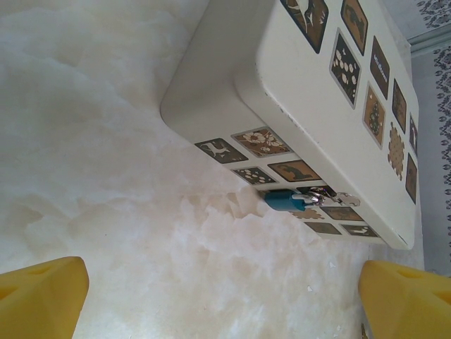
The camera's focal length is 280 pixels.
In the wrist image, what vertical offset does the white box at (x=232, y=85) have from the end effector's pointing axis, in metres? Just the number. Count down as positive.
-0.051

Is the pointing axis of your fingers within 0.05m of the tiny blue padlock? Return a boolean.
false

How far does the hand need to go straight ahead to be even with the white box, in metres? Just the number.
0.066

